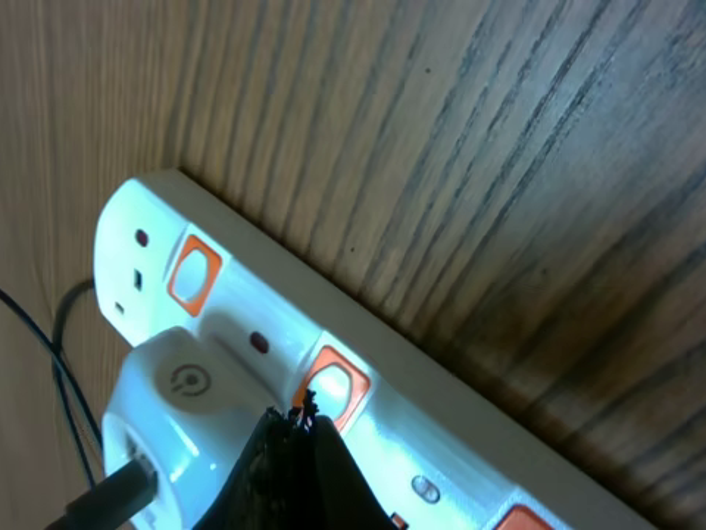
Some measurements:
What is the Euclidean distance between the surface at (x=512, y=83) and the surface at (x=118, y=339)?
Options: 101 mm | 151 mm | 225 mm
225 mm
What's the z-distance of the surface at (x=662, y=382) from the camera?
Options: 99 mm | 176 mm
99 mm
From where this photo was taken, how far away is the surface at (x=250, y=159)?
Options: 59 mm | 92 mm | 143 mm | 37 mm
143 mm
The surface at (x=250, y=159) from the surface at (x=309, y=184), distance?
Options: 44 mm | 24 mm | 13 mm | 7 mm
24 mm
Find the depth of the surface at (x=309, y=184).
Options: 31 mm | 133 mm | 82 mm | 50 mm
133 mm
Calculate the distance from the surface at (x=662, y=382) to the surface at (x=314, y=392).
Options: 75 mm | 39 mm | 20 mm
75 mm
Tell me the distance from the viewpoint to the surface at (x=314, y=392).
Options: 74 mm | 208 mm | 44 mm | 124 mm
124 mm
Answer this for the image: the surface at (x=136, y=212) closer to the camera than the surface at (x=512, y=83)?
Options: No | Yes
No
